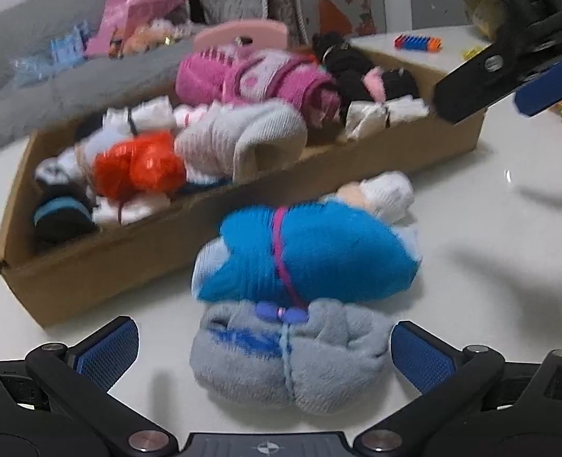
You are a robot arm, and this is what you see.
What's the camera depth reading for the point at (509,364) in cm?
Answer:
8.6
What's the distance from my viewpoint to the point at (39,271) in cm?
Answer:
16.1
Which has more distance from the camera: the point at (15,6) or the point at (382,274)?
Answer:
point at (15,6)
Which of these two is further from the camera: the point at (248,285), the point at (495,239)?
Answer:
point at (495,239)
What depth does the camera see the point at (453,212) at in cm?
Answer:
22.1
